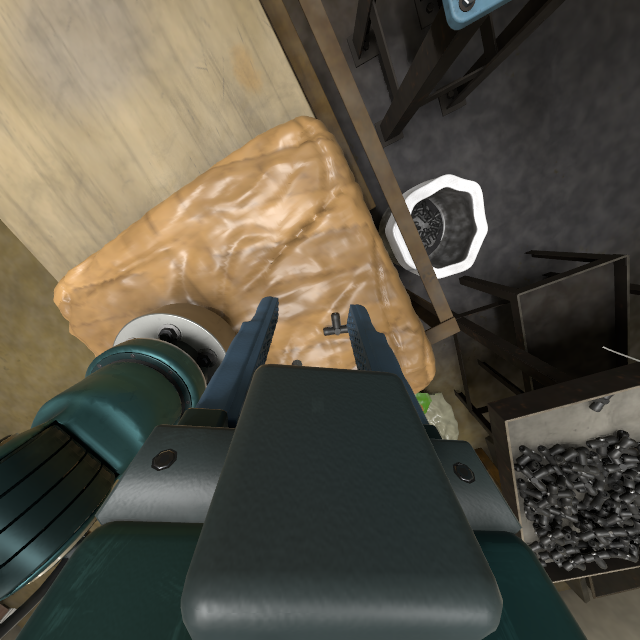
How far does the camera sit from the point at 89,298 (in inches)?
12.38

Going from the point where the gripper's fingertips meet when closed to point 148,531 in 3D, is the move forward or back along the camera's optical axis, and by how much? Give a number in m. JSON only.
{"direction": "back", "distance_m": 0.128}

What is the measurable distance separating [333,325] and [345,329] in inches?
0.65

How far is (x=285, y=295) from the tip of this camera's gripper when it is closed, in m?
0.16

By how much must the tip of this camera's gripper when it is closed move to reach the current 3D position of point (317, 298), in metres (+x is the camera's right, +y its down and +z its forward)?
(0.001, -0.022, 0.146)

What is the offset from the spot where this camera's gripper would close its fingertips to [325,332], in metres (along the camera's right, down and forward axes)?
(0.012, 0.022, 0.150)

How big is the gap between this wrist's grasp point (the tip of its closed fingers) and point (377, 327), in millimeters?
176

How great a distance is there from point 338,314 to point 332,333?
2.7cm

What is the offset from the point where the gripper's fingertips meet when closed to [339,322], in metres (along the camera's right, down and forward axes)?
(0.030, 0.009, 0.148)

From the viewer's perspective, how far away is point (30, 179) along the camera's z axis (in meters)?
0.32

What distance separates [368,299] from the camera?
1.019 feet

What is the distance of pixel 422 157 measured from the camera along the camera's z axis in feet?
2.13

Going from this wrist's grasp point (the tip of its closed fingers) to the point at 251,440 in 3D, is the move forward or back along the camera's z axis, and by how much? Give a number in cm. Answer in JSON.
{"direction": "back", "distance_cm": 13.4}

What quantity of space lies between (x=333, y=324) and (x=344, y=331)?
0.02m

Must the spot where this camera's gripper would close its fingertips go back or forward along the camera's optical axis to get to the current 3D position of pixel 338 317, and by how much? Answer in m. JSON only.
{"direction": "forward", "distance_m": 0.144}

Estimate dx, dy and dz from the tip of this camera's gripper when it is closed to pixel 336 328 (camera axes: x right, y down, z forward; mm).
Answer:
(26, 17, 148)

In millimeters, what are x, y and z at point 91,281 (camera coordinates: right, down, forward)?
(-298, -50, 314)

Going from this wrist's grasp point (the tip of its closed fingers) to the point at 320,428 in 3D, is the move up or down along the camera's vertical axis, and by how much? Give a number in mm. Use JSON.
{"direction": "down", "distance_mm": 23}

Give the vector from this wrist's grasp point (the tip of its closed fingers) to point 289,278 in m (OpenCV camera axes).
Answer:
(-0.034, -0.047, 0.138)

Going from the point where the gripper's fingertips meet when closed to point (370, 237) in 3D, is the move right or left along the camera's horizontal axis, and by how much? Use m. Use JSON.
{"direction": "right", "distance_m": 0.065}
